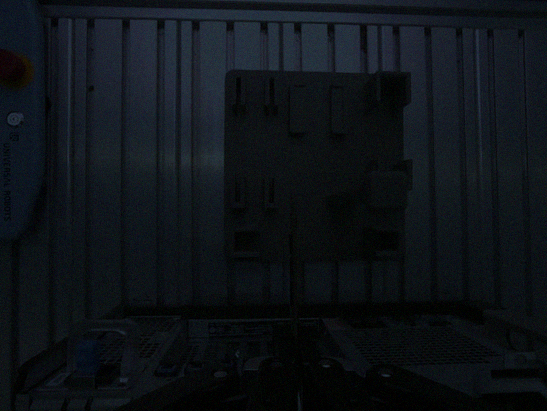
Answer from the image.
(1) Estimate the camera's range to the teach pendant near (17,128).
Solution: 34.2 cm.
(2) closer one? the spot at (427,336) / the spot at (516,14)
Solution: The spot at (427,336).
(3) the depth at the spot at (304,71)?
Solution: 38.9 cm.
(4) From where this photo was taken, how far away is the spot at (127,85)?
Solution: 38.7 cm.
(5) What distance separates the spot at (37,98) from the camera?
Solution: 34.6 cm.
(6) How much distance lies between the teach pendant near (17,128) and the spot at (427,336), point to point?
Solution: 45.2 cm.
